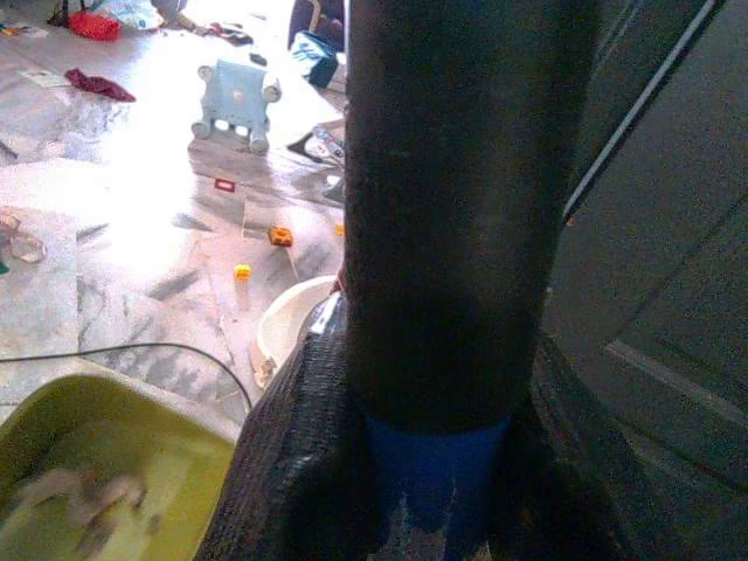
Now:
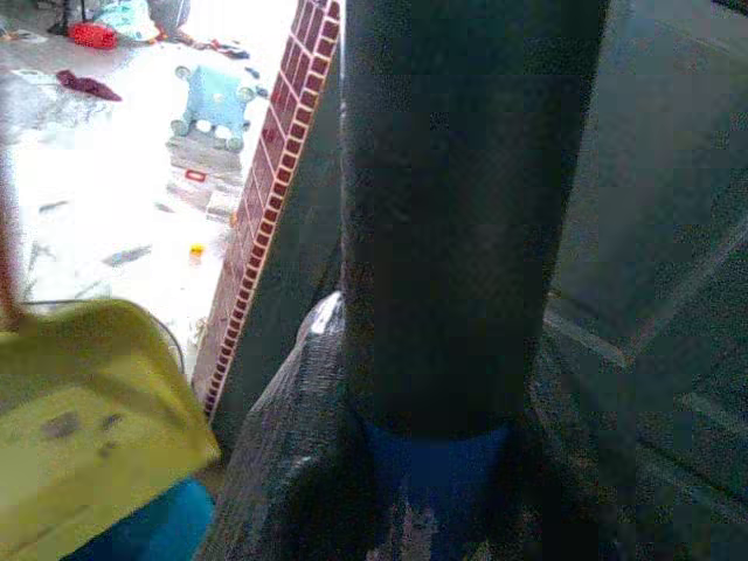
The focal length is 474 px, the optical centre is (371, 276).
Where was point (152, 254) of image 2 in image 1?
[198, 281]
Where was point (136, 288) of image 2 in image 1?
[188, 323]
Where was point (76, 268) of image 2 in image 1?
[125, 305]
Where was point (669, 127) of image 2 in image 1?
out of view
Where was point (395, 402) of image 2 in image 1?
on the gripper
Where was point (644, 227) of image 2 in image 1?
out of view
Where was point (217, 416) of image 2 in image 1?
hidden
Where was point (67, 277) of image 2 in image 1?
[117, 317]
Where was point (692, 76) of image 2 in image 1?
out of view
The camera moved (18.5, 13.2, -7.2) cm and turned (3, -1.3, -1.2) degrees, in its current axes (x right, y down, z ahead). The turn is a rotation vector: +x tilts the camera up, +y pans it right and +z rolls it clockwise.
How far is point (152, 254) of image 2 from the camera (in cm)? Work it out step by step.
Same point in image 1: (198, 281)
Lens distortion: small
Corrected for the turn = (198, 281) rotated by (-3, 1.3, 1.2) degrees = (209, 302)
Shift in x = 209 - 152 = 57 px
Pixels from centre = 209 - 371 = -162 px
Depth = (focal length × move right - pixels from centre × move ahead) / shift = (474 × 18.5 - (-162) × (-7.2)) / 57 = (8769 - 1166.4) / 57 = 7602.6 / 57 = 133.4 cm
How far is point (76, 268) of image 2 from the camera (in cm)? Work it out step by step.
Same point in image 1: (125, 305)
Lens distortion: small
Corrected for the turn = (125, 305) rotated by (-3, 1.3, 1.2) degrees = (137, 325)
Shift in x = 137 - 76 = 61 px
Pixels from centre = 137 - 371 = -234 px
Depth = (focal length × move right - pixels from centre × move ahead) / shift = (474 × 18.5 - (-234) × (-7.2)) / 61 = (8769 - 1684.8) / 61 = 7084.2 / 61 = 116.1 cm
